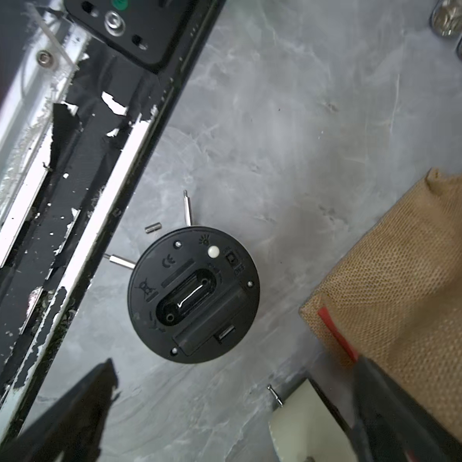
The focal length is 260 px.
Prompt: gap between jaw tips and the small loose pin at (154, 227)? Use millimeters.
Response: 135 mm

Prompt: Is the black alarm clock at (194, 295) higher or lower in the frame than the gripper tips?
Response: Higher

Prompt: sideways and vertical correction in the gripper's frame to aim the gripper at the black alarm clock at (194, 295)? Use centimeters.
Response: Left: 2.3 cm, down: 2.5 cm

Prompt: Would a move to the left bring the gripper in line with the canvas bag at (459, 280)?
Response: No

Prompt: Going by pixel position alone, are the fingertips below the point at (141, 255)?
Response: Yes

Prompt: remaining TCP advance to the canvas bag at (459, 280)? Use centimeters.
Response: 7.8 cm

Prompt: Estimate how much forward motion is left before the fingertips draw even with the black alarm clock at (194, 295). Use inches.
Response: 2.9 in

